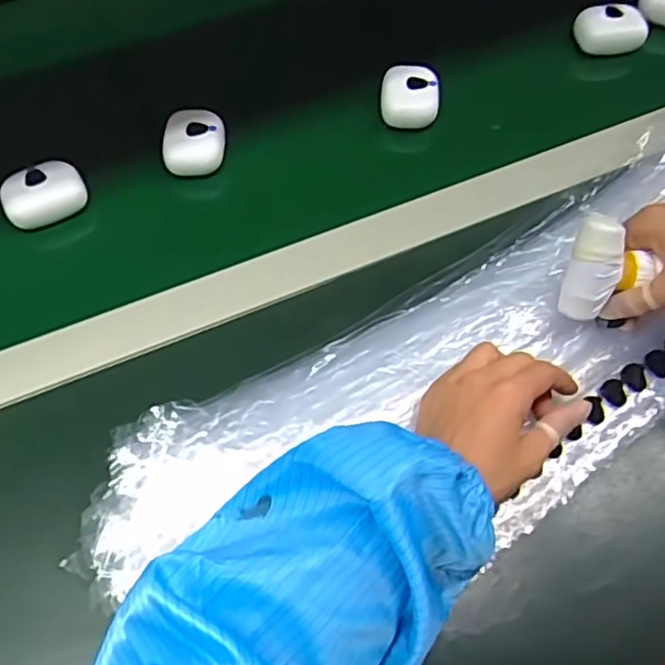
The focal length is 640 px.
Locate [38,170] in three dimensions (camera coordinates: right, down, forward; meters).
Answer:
(-0.222, -0.122, 0.482)

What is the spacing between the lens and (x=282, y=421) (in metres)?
0.393

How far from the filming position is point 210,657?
0.905 feet

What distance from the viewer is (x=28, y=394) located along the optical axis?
41.9cm

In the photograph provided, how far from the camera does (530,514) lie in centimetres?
37.9

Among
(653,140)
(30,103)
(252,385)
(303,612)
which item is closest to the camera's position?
(303,612)

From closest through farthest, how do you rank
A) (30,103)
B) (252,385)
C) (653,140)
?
(252,385)
(653,140)
(30,103)

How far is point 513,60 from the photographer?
1.923ft

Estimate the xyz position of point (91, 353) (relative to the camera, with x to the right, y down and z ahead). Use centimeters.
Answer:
(-16.1, 1.4, 43.0)

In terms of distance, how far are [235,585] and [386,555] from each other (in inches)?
2.89

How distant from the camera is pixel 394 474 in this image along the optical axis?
0.975ft

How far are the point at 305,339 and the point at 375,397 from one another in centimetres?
7.5

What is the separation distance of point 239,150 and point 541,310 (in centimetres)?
27.5

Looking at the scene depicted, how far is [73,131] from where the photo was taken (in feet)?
1.757

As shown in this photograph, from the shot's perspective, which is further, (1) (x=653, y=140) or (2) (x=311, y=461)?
(1) (x=653, y=140)

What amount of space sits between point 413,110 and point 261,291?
206mm

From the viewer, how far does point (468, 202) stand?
49.0 centimetres

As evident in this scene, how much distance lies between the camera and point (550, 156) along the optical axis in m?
0.509

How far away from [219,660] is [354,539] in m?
0.080

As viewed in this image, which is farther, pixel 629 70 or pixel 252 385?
pixel 629 70

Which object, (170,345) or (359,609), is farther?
(170,345)

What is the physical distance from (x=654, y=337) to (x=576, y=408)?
0.092 m

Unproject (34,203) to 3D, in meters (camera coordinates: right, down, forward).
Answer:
(-0.222, -0.096, 0.475)
